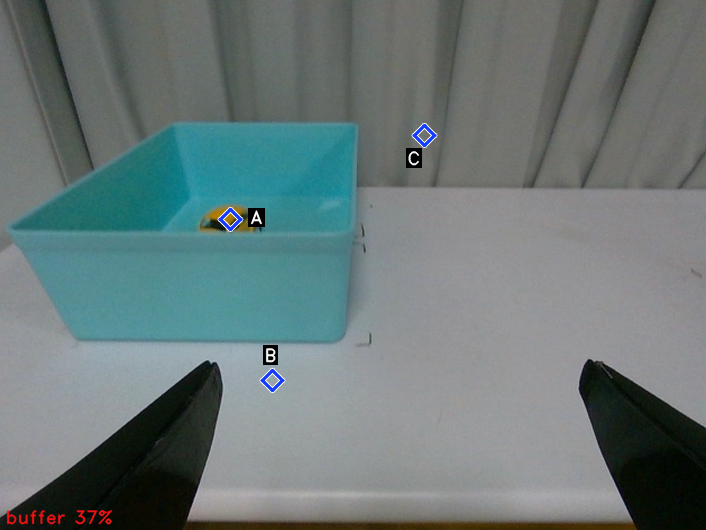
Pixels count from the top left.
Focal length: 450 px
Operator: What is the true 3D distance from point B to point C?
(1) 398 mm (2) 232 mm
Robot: 1
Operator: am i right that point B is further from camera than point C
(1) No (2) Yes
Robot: 1
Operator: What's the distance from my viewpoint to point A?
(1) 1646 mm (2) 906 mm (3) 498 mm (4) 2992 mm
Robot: 3
